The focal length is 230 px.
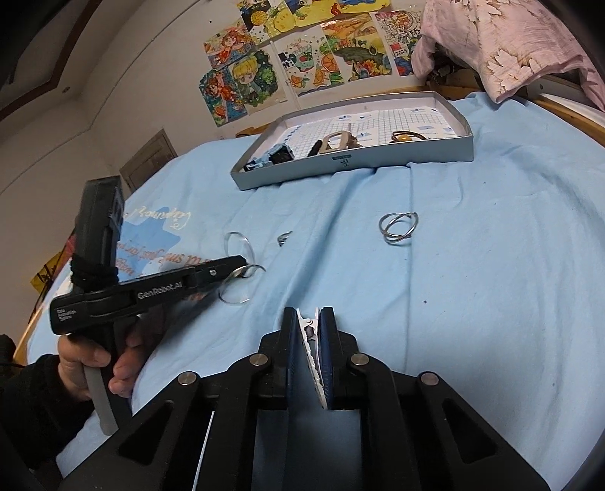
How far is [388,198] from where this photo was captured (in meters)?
0.189

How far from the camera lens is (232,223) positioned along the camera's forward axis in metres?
0.269

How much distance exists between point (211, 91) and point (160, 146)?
0.683 metres

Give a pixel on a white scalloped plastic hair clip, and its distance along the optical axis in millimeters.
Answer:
[311,351], 105 millimeters

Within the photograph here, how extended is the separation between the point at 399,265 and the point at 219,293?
137mm

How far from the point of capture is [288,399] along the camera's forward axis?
66 mm

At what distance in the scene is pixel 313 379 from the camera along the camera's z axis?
0.308 feet

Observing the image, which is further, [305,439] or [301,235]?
[301,235]

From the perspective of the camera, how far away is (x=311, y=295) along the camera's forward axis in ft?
0.459

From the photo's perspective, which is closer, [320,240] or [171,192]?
[320,240]

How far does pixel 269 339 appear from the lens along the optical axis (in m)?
0.096

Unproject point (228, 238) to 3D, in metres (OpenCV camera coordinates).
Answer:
(-0.082, -0.017, 0.240)

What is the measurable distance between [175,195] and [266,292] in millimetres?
366

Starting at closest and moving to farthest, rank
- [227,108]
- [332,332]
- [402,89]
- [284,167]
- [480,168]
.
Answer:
[332,332], [480,168], [284,167], [402,89], [227,108]

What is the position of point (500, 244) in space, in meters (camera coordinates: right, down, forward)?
(0.111, -0.006, 0.097)

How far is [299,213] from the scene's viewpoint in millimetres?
229

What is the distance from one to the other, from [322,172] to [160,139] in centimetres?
174.5

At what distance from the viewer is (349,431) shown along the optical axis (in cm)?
7.1
